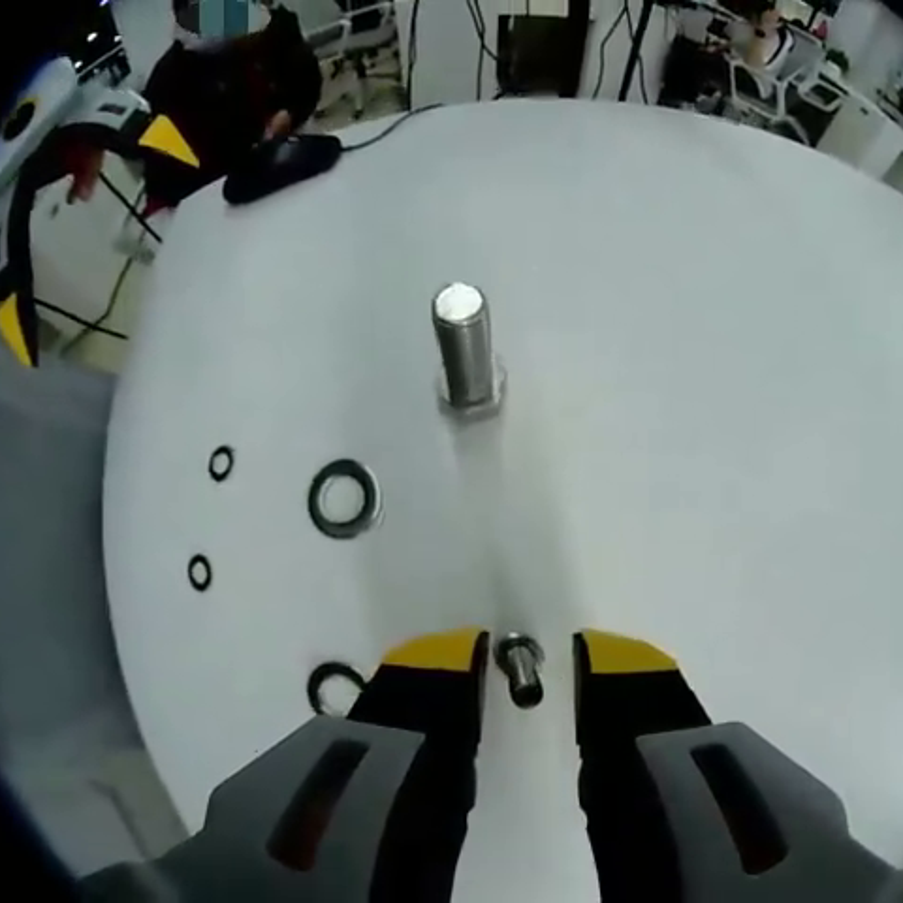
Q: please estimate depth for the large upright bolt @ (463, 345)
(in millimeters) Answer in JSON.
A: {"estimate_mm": 126}
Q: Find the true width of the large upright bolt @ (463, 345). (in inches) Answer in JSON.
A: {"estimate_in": 0.7}
